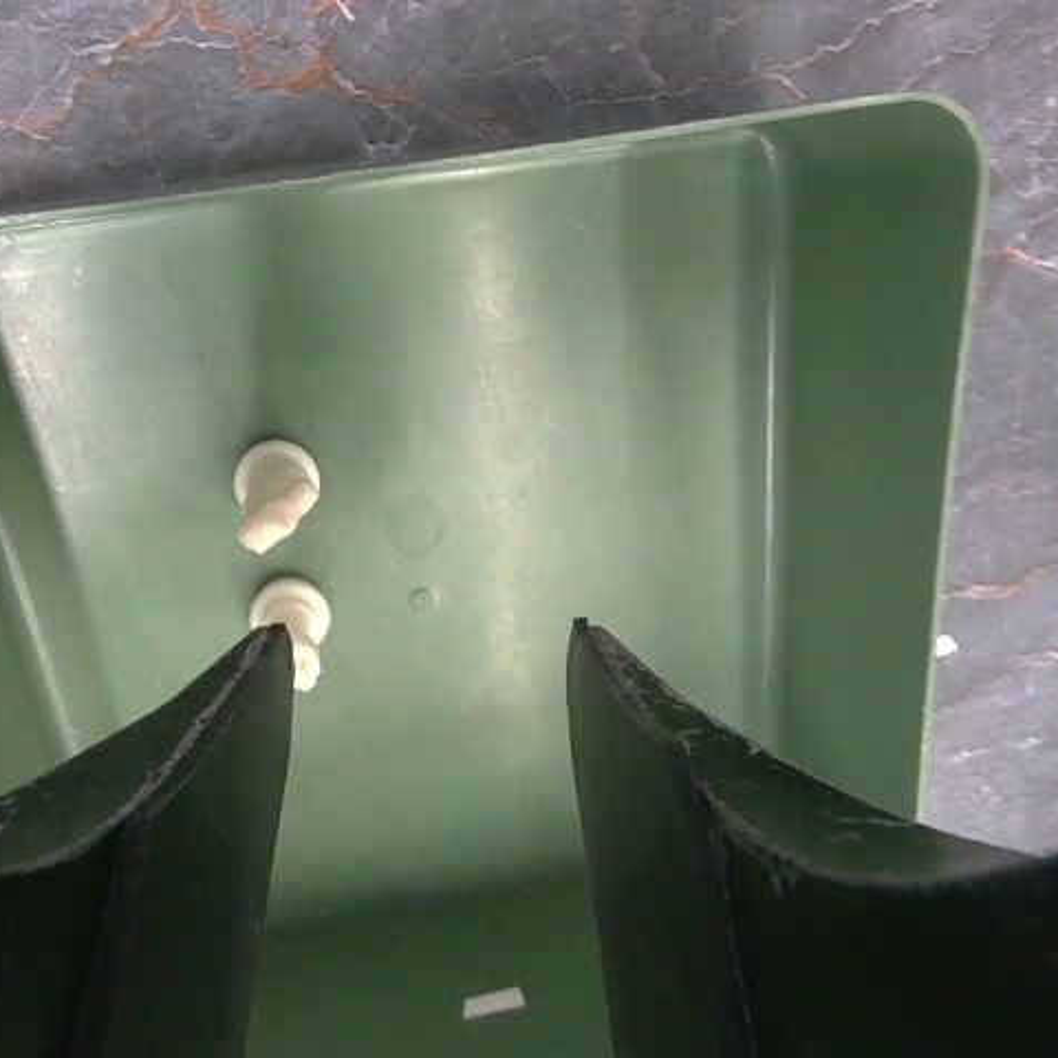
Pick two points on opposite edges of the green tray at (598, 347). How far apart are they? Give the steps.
Physical size ≈ 19.3 cm
Edges: (357, 173), (466, 986)
Size in the image = √((466 − 357)² + (986 − 173)²) = 820 px
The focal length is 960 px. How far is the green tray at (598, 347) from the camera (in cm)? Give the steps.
Distance from the camera = focal length × physical size ÷ size in the image = 960 × 19.3 ÷ 820 = 22.6 cm
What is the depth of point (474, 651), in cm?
23.2
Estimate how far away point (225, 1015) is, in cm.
9.9
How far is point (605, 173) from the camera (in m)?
0.19
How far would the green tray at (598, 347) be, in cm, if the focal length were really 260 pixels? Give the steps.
Distance from the camera = focal length × physical size ÷ size in the image = 260 × 19.3 ÷ 820 = 6.1 cm
